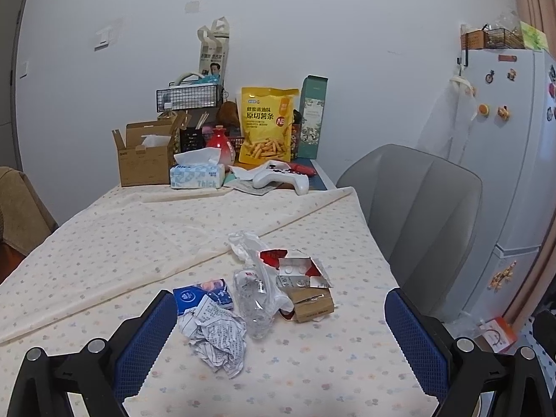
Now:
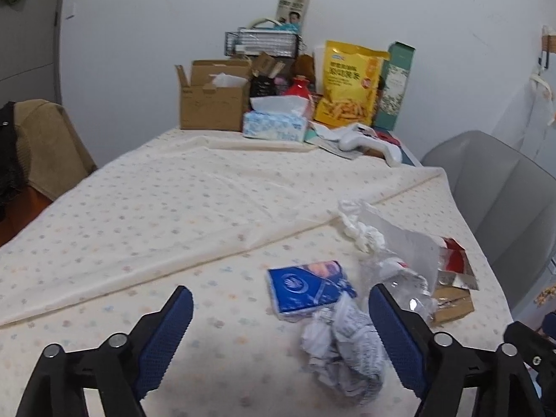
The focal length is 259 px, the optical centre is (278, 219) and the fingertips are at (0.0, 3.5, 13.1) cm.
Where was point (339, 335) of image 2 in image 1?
[199, 322]
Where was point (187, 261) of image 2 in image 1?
[121, 289]
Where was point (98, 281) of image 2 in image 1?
[64, 306]
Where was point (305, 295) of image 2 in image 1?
[193, 303]
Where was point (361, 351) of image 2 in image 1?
[216, 333]
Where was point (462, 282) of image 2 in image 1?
[319, 283]
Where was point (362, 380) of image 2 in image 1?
[223, 354]
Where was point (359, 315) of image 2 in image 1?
[218, 310]
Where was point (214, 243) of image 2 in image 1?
[139, 275]
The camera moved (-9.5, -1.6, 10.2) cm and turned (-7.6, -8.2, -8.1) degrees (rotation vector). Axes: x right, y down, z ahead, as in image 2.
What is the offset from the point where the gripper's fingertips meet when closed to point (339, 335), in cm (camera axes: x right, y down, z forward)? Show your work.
Same point in image 1: (199, 322)
Lens distortion: too large to triangulate
Depth by eye ≈ 15.4 cm
Right of the camera ≈ 4.0 cm
Down from the camera ≈ 7.6 cm
Offset = (right, down, depth) − fingertips = (4.0, 7.6, 15.4) − (0.0, 3.5, 13.1) = (4.0, 4.1, 2.3) cm
Between the fingers? no
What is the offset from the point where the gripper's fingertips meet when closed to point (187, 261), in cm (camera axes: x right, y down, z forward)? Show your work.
Same point in image 1: (121, 289)
Lens distortion: too large to triangulate
Depth by eye ≈ 24.7 cm
Right of the camera ≈ -9.2 cm
Down from the camera ≈ 4.3 cm
Offset = (right, down, depth) − fingertips = (-9.2, 4.3, 24.7) − (0.0, 3.5, 13.1) = (-9.2, 0.8, 11.6) cm
Between the fingers? no
